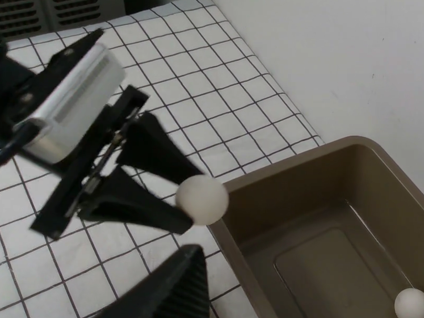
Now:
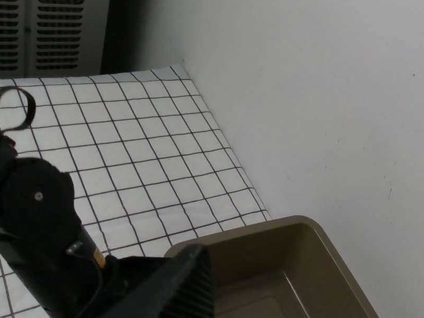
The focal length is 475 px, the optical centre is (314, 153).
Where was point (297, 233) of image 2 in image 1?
[353, 155]
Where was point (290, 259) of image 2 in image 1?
[350, 186]
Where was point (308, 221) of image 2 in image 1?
[363, 141]
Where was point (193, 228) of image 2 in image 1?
[240, 166]
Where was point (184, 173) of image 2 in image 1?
[222, 108]
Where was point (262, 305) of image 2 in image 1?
[326, 238]
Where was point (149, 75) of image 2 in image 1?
[170, 8]
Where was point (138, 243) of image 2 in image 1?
[184, 190]
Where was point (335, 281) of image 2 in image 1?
[404, 204]
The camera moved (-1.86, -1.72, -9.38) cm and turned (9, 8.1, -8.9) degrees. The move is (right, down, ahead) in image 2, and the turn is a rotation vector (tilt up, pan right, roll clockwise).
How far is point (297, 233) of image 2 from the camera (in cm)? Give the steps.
Match in image 1: (353, 155)
Lens distortion: small
Corrected for the turn = (353, 155) rotated by (-9, -8.1, 8.9) degrees = (279, 231)
Shift in x = 279 - 297 = -18 px
Pixels from centre = 279 - 314 = -35 px
Depth = (focal length * move right - pixels from centre * move ahead) / shift = (475 * (-1.86) - (-35) * (-9.38)) / (-18) = (-883.5 - 328.3) / (-18) = -1211.8 / (-18) = 67.3 cm
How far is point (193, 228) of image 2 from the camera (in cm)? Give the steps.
Match in image 1: (240, 166)
Lens distortion: small
Corrected for the turn = (240, 166) rotated by (-9, -8.1, 8.9) degrees = (160, 225)
Shift in x = 160 - 193 = -33 px
Pixels from centre = 160 - 314 = -154 px
Depth = (focal length * move right - pixels from centre * move ahead) / shift = (475 * (-1.86) - (-154) * (-9.38)) / (-33) = (-883.5 - 1444.52) / (-33) = -2328.02 / (-33) = 70.5 cm
